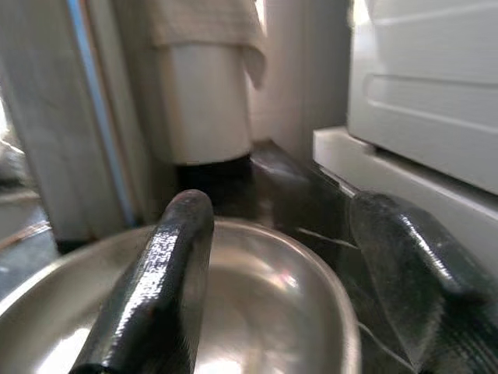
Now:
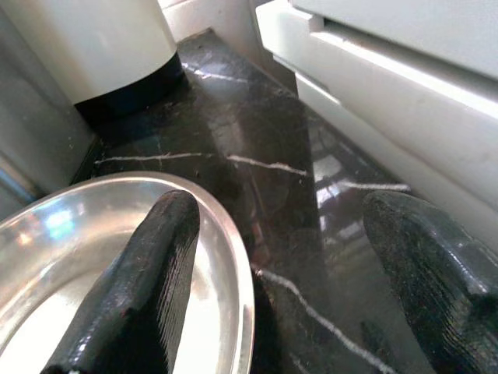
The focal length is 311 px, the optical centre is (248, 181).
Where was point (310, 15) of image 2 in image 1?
[365, 144]
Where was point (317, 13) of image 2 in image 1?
[372, 142]
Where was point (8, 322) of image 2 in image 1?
hidden
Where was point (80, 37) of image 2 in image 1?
[194, 121]
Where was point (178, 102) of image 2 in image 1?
[247, 183]
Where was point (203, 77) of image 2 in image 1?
[267, 170]
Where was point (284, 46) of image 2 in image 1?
[335, 162]
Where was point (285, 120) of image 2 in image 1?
[341, 212]
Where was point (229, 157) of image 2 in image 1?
[296, 229]
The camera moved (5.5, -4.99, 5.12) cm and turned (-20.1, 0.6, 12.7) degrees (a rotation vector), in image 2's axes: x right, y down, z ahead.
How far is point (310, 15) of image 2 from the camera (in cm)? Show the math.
Same point in image 1: (365, 144)
Lens distortion: small
Without the rotation = (365, 144) rotated by (20.1, -0.6, -12.7) degrees = (351, -5)
Shift in x = 351 - 310 = 41 px
Pixels from centre = 351 - 248 = 103 px
Depth = (focal length × move right - pixels from centre × move ahead) / shift = (311 × 5.5 - 103 × 5.12) / 41 = (1710.5 - 527.36) / 41 = 1183.14 / 41 = 28.9 cm
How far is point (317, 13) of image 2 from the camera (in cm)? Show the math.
Same point in image 1: (372, 142)
Lens distortion: small
Without the rotation = (372, 142) rotated by (20.1, -0.6, -12.7) degrees = (358, -9)
Shift in x = 358 - 317 = 41 px
Pixels from centre = 358 - 248 = 110 px
Depth = (focal length × move right - pixels from centre × move ahead) / shift = (311 × 5.5 - 110 × 5.12) / 41 = (1710.5 - 563.2) / 41 = 1147.3 / 41 = 28.0 cm
